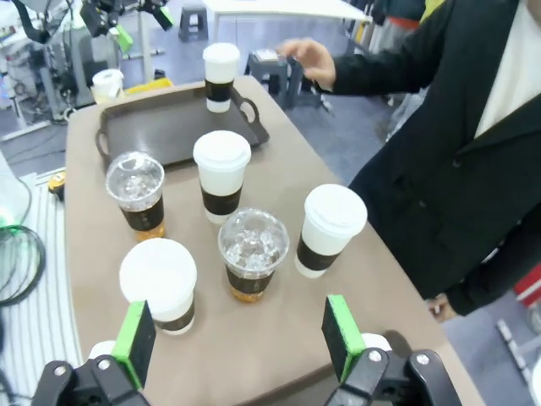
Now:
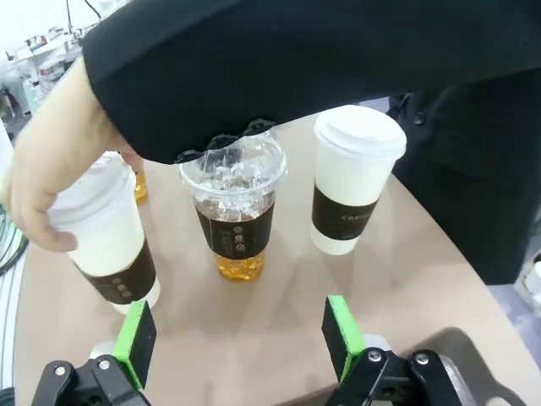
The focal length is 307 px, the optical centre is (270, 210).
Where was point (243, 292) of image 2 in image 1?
[253, 309]
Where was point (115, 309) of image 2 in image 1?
[163, 330]
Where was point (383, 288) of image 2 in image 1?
[345, 301]
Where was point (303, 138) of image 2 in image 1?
[283, 169]
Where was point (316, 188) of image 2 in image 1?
[302, 240]
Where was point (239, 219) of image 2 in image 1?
[258, 276]
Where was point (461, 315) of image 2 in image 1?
[399, 318]
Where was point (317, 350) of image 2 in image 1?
[304, 346]
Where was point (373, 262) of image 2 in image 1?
[338, 281]
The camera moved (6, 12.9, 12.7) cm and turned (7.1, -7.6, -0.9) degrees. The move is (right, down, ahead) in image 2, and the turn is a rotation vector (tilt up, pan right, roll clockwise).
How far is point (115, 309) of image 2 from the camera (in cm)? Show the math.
Same point in image 1: (163, 330)
Lens distortion: too large to triangulate
Depth ≈ 30.0 cm
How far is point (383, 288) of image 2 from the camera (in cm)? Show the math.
Same point in image 1: (345, 301)
Lens distortion: too large to triangulate
Depth ≈ 33.4 cm
